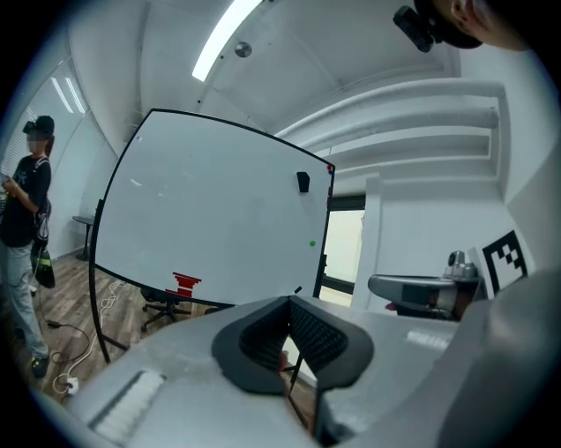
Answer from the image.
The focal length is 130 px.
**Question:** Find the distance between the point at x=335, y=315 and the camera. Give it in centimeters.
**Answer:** 6.8 cm

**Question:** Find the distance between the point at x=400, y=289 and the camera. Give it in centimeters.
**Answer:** 9.8 cm

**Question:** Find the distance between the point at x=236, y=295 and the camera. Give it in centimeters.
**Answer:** 54.4 cm

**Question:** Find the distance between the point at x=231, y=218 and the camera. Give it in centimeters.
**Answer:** 57.0 cm

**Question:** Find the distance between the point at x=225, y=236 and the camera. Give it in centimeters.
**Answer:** 55.4 cm

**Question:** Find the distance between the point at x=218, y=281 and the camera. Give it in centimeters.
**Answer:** 52.5 cm

